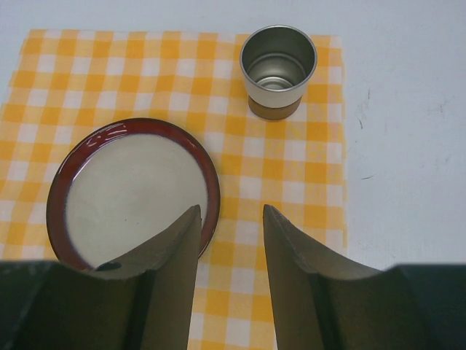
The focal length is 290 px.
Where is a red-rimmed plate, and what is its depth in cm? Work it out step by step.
Pixel: (138, 171)
Edges: (47, 200), (217, 181)
Size in pixels = √((217 − 47)² + (200 − 181)²) = 171 px
Physical size ≈ 20.1 cm
Distance = focal length × physical size / size in pixels = 290 × 20.1 / 171 = 34.1 cm
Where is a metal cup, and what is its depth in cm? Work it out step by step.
Pixel: (279, 55)
Edges: (254, 112), (292, 28)
Size in pixels = √((292 − 254)² + (112 − 28)²) = 92 px
Physical size ≈ 9.8 cm
Distance = focal length × physical size / size in pixels = 290 × 9.8 / 92 = 30.9 cm
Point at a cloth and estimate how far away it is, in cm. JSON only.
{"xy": [78, 80], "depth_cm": 39.0}
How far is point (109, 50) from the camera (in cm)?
39.7
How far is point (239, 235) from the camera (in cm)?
32.2
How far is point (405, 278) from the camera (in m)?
0.032
